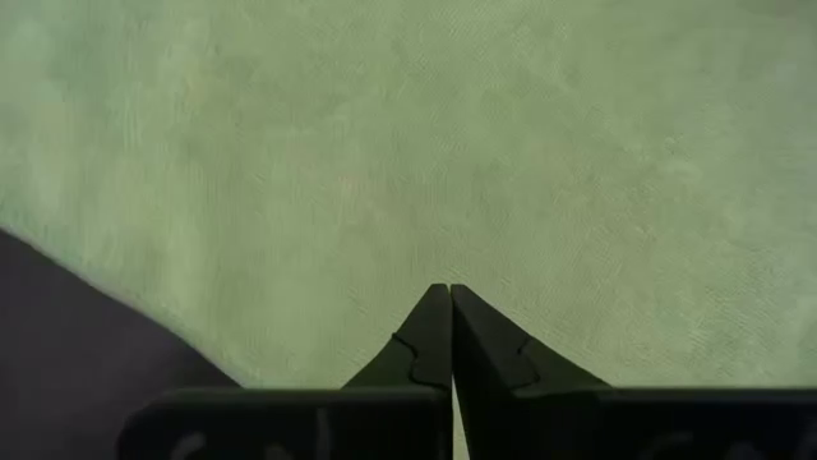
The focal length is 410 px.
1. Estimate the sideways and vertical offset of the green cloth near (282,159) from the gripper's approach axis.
Left 2.2 inches / up 1.2 inches.
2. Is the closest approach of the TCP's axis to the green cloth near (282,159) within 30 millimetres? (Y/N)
N
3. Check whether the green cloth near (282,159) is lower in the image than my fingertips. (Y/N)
N.
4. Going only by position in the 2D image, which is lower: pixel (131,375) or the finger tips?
Pixel (131,375).
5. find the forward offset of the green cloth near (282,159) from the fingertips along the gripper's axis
Roughly 1.9 inches.
